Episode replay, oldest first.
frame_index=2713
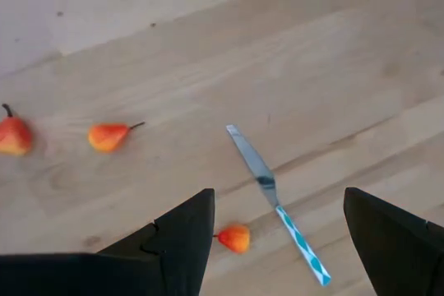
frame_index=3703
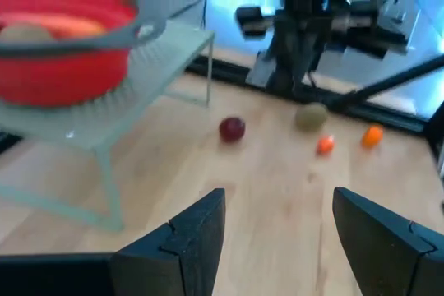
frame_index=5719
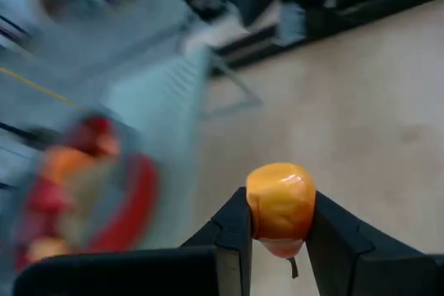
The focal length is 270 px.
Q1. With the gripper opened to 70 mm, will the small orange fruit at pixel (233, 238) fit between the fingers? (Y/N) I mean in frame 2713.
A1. Y

